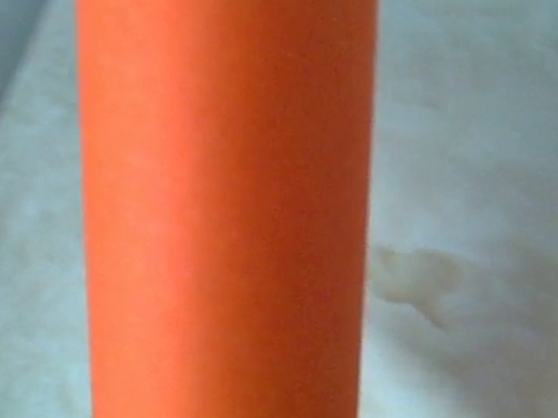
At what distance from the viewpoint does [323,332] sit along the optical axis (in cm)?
5.3

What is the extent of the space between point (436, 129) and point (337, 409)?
0.756 feet

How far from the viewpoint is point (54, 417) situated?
1.299 feet

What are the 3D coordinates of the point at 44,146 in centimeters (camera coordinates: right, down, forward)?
(-20.5, -5.4, 52.4)

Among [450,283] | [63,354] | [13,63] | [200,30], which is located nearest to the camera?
[200,30]

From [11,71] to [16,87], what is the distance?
56mm

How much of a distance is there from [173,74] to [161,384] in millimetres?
25

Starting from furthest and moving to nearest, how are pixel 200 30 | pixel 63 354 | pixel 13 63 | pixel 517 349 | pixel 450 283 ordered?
pixel 13 63, pixel 63 354, pixel 450 283, pixel 517 349, pixel 200 30

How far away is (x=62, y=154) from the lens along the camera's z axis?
1.636ft

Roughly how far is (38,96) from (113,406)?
570 mm

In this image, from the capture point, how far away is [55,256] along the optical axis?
45.5cm

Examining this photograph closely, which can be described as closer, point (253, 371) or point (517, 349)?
point (253, 371)

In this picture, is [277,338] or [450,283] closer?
[277,338]

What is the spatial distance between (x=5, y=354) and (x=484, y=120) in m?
0.391

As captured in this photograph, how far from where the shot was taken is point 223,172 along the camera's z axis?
0.159 feet

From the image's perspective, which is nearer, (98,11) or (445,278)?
(98,11)

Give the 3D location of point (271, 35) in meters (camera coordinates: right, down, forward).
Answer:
(-0.001, -0.013, 0.048)

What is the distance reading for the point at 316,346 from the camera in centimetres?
5.3

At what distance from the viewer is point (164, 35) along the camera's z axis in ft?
0.155

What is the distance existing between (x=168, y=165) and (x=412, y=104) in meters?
0.247

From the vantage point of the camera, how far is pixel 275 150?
4.9 cm

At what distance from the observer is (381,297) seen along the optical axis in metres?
0.265

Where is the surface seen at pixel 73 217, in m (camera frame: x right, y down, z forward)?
(-0.156, 0.007, 0.456)
